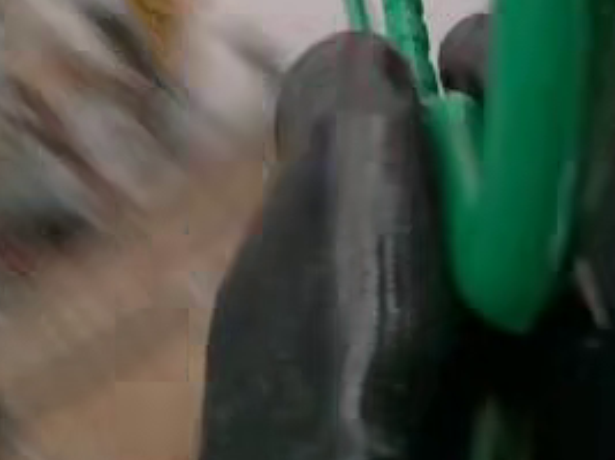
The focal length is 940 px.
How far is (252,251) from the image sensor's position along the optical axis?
2.76 inches

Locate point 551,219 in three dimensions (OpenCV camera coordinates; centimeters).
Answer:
(1.6, -0.1, 6.2)

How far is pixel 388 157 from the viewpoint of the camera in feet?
0.220

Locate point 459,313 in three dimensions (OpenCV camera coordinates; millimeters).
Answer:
(10, 6, 64)

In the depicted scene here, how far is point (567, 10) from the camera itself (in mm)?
62

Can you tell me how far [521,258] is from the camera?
0.062 meters

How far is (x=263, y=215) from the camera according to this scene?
72mm

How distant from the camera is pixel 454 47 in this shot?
0.086 meters

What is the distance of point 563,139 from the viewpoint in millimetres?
63

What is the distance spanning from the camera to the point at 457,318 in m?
0.064

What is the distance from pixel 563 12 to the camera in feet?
0.203
